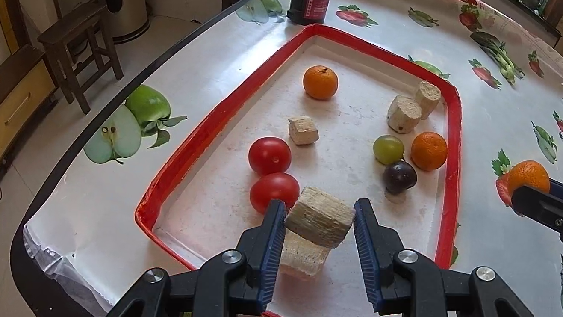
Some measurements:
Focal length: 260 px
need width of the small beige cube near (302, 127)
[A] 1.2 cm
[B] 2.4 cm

B

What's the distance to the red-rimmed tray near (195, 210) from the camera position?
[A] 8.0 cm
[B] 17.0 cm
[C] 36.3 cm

B

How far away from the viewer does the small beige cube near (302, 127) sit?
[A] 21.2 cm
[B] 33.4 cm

A

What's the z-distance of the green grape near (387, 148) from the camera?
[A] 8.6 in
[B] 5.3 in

A

